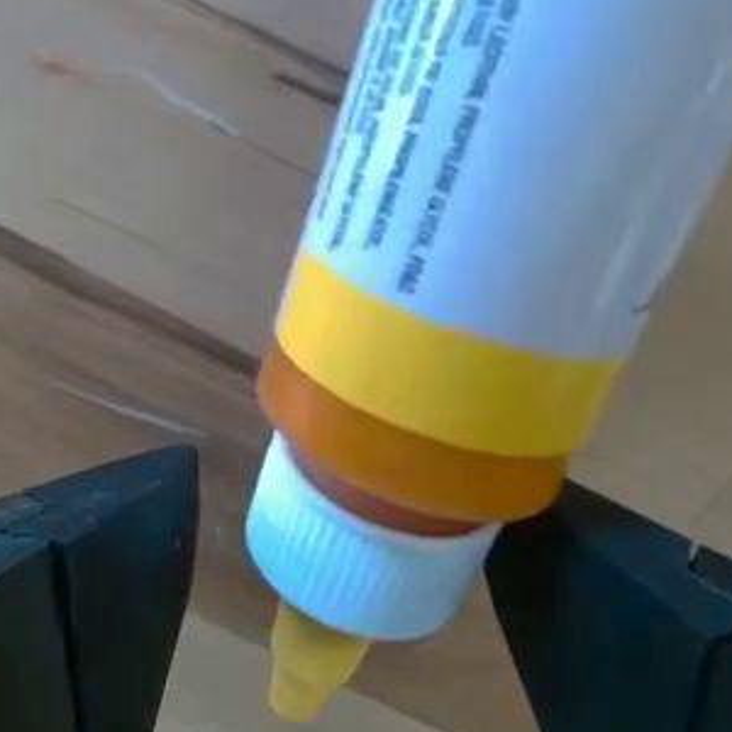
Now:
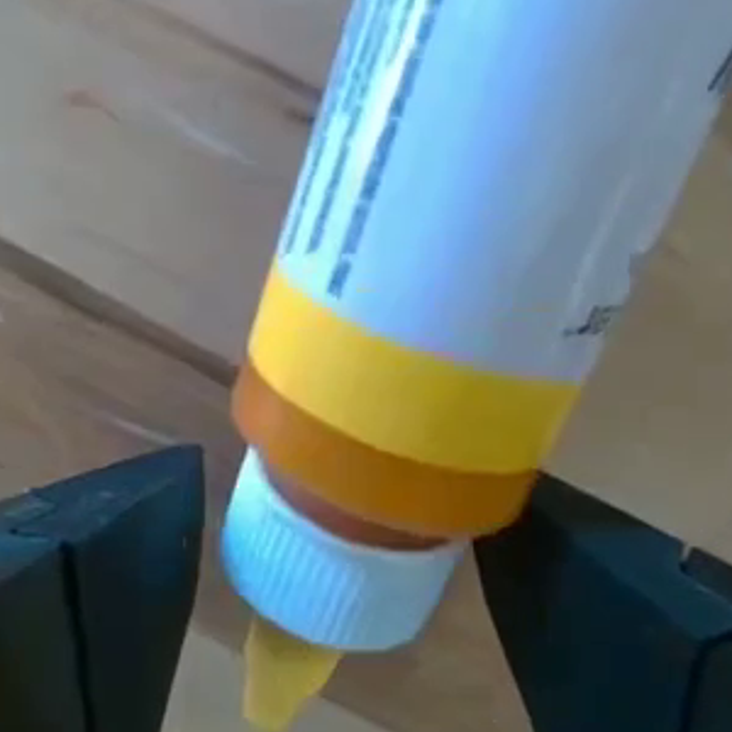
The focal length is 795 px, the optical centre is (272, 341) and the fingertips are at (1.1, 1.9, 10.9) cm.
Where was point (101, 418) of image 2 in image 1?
[89, 399]
